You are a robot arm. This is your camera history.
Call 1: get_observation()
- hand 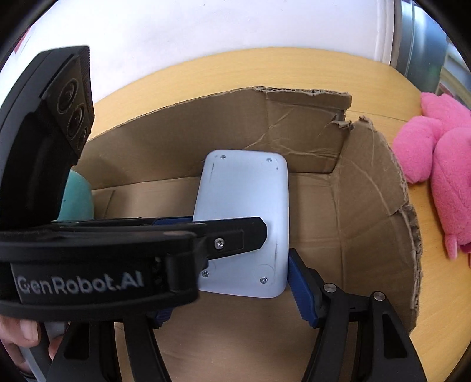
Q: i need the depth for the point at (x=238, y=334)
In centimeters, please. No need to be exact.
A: 11 cm
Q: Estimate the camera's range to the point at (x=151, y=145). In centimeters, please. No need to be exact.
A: 14 cm
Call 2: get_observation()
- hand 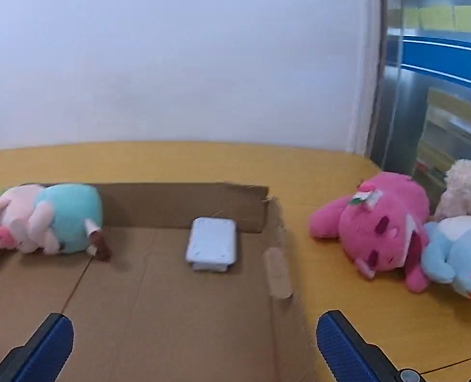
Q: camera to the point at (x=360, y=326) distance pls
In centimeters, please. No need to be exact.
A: 32 cm
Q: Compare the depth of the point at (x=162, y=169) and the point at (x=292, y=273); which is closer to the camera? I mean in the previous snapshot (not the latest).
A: the point at (x=292, y=273)
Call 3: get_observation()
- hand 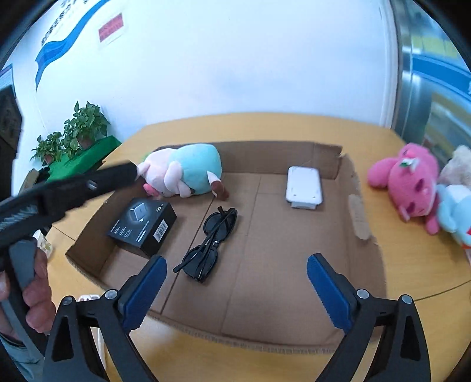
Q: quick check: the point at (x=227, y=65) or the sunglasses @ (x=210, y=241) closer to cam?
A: the sunglasses @ (x=210, y=241)
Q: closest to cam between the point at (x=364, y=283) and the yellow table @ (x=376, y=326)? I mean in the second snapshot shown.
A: the yellow table @ (x=376, y=326)
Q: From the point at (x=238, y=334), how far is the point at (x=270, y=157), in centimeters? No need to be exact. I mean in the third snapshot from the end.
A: 14 cm
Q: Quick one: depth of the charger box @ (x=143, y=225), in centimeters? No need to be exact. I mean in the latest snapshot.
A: 27 cm
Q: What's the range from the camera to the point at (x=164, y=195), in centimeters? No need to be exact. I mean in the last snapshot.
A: 36 cm
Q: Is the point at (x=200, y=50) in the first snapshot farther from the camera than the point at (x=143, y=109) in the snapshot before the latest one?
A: no
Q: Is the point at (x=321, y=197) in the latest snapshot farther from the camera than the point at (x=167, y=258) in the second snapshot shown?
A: no
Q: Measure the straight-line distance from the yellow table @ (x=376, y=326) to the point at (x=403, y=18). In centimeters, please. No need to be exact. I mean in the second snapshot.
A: 91 cm
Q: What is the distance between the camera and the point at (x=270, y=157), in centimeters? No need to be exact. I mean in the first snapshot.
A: 13 cm
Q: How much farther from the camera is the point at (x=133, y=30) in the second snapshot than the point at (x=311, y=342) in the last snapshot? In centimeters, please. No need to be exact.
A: 60 cm
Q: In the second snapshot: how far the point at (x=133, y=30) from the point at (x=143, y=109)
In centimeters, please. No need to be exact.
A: 26 cm
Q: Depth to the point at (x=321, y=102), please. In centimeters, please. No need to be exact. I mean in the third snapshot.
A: 65 cm
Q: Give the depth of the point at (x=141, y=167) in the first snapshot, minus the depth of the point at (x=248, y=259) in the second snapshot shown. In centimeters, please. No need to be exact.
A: -25 cm
